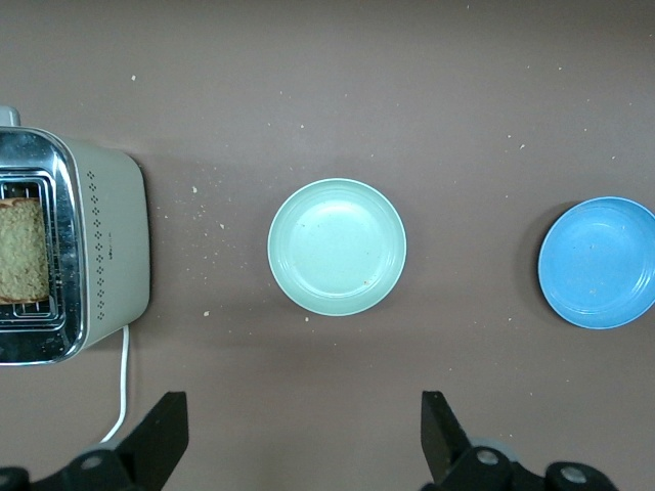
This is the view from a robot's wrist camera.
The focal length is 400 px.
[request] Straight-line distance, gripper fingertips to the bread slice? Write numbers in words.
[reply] Fifteen inches.
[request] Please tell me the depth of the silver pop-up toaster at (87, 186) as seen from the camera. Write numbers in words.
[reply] Seventeen inches.
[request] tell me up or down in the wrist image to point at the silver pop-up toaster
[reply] Up.
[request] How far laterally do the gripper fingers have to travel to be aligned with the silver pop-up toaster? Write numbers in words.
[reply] Left: ten inches.
